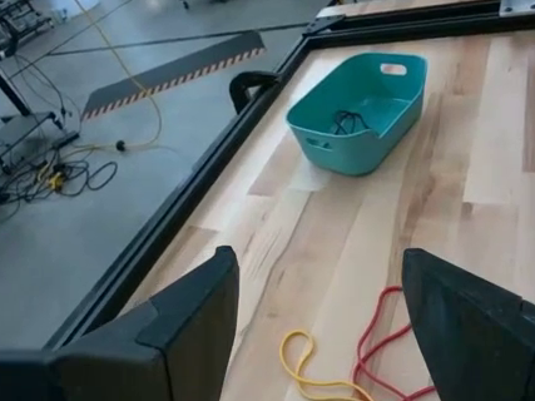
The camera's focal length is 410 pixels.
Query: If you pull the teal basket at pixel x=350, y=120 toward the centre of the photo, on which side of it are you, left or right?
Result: Left.
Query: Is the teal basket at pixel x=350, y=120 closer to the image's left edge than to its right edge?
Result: No.
